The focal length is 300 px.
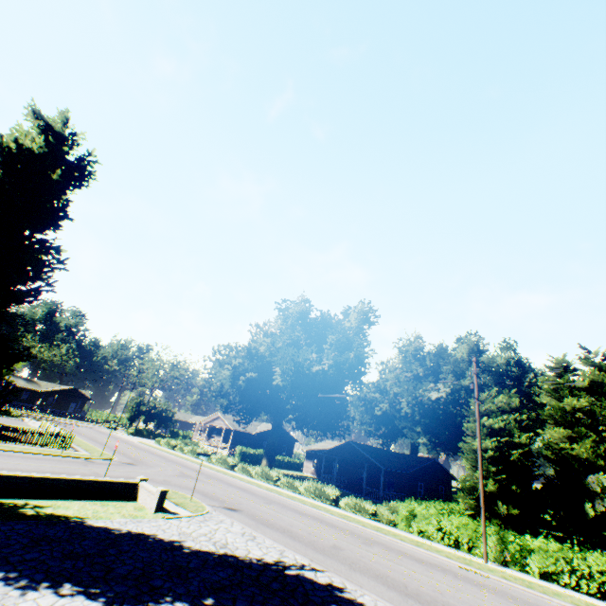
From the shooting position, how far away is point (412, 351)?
2135 inches

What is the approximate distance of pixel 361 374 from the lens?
120 ft

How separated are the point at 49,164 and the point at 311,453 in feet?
167

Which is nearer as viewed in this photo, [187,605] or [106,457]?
[187,605]

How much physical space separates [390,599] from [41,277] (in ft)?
63.6

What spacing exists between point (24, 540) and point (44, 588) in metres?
3.18

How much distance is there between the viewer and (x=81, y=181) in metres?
14.8

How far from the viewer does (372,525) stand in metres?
20.9

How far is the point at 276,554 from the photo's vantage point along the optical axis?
11922 mm

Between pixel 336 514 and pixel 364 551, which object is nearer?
pixel 364 551

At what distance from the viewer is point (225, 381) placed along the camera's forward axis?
123 ft

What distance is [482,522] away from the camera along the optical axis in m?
17.8

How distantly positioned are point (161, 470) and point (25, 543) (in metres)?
18.8

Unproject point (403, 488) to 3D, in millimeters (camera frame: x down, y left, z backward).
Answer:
(22605, -12314, -37000)

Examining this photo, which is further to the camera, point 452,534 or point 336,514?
point 336,514

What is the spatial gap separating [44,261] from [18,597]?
12021 mm

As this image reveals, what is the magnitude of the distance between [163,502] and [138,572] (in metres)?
6.47

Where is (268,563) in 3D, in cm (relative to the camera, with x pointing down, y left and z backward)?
(940, 125, -1092)

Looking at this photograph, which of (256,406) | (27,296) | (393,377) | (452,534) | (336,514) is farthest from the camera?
(393,377)

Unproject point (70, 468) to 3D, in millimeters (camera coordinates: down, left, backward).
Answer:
(10787, 15176, -19781)

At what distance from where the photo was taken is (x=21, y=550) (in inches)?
335

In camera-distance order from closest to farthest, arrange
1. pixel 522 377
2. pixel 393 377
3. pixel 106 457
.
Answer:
pixel 106 457
pixel 393 377
pixel 522 377

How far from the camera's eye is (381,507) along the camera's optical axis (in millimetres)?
23203
